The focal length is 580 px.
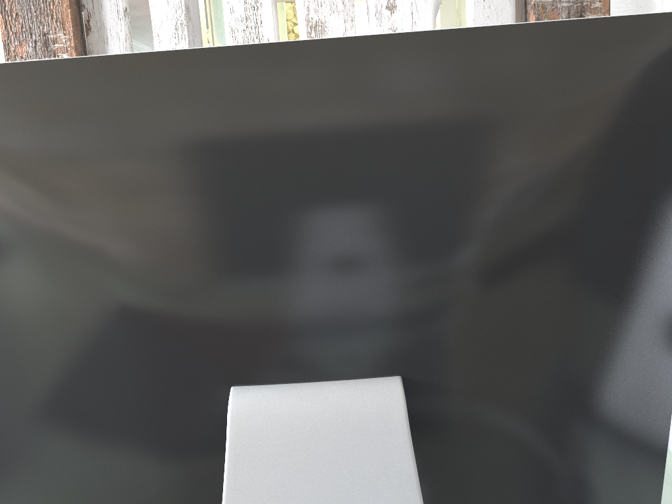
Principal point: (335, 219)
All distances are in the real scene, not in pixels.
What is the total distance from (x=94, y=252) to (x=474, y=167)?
22 cm

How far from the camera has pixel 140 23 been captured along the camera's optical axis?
8.21m

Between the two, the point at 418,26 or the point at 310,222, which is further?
the point at 418,26

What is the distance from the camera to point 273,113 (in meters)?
0.32

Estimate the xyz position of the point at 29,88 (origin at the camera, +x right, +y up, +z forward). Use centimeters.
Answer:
(-17, 7, 33)

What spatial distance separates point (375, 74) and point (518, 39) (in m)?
0.08

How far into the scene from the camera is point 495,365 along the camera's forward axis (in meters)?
0.36

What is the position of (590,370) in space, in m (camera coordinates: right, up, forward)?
(0.16, -0.10, 0.37)

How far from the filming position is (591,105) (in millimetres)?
322

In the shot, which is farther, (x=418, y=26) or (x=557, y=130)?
(x=418, y=26)

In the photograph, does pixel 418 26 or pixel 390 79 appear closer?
pixel 390 79

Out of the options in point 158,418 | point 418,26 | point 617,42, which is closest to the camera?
point 617,42

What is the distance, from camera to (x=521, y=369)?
1.19 feet

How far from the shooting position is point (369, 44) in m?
0.32

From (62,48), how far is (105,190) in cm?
127

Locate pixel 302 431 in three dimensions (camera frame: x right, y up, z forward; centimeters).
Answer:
(-2, -13, 35)

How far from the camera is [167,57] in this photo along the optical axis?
1.06ft

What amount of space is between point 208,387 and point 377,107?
0.20 metres

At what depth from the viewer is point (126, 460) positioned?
38 centimetres

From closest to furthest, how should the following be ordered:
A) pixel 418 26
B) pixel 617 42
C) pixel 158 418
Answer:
pixel 617 42 < pixel 158 418 < pixel 418 26

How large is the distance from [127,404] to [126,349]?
0.04 meters

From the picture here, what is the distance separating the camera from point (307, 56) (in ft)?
1.06

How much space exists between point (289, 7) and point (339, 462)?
3670 mm
